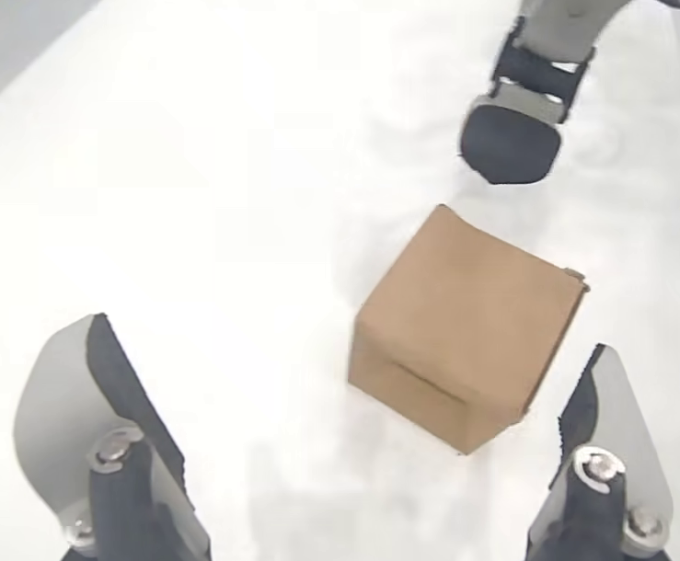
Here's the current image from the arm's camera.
distance from camera to the spot at (669, 103)?
(A) 16.5 inches
(B) 29.2 inches
(A)

distance from camera to the carton at (466, 332)?
(A) 4.4 inches
(B) 7.5 inches
(B)

distance from camera to the spot at (580, 222)?
(A) 1.4 inches
(B) 3.0 inches
(C) 13.1 inches
(D) 6.3 inches
(C)

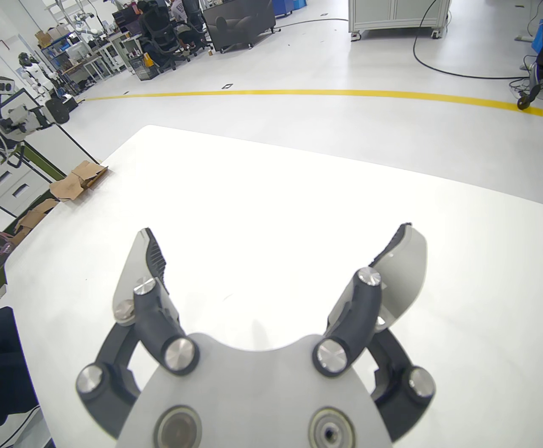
distance from camera to the carton at (78, 183)?
(A) 33.1 inches
(B) 22.0 inches
(B)

distance from camera to the spot at (208, 85)?
(A) 164.6 inches
(B) 100.9 inches
(B)

distance from camera to the spot at (317, 78)?
(A) 156.0 inches
(B) 320.8 inches
(C) 36.9 inches
(D) 75.9 inches
(D)

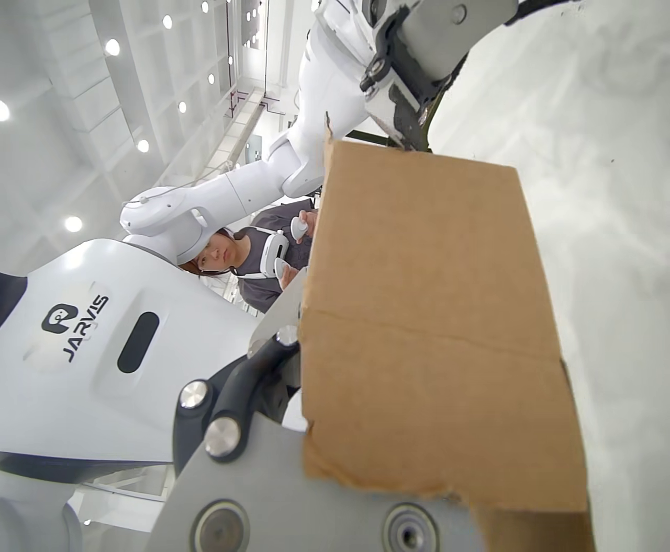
distance from camera to the spot at (486, 62)?
(A) 22.2 inches
(B) 13.4 inches
(C) 8.1 inches
(B)

distance from camera to the carton at (429, 314)?
(A) 0.8 inches
(B) 1.5 inches
(C) 2.7 inches
(C)

distance from camera to the spot at (556, 133)?
(A) 18.4 inches
(B) 37.9 inches
(C) 9.0 inches
(C)

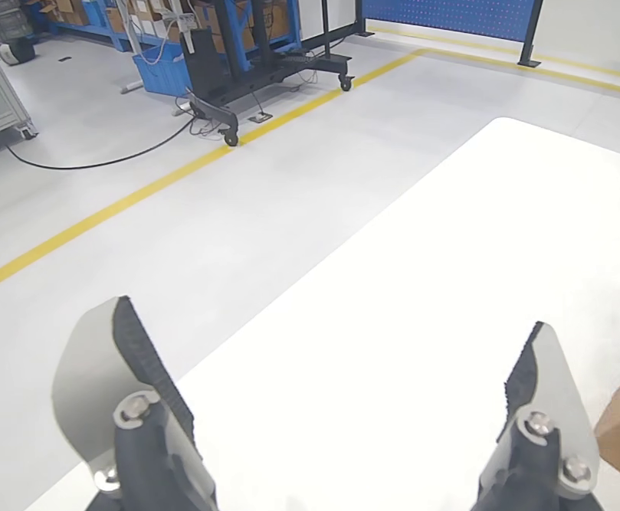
distance from camera to the spot at (346, 510)?
(A) 10.6 inches
(B) 6.7 inches
(C) 4.2 inches
(A)

distance from camera to the spot at (218, 24)?
(A) 45.7 inches
(B) 96.0 inches
(B)

distance from camera to the spot at (230, 250)?
(A) 58.6 inches
(B) 112.2 inches
(C) 214.9 inches
(A)

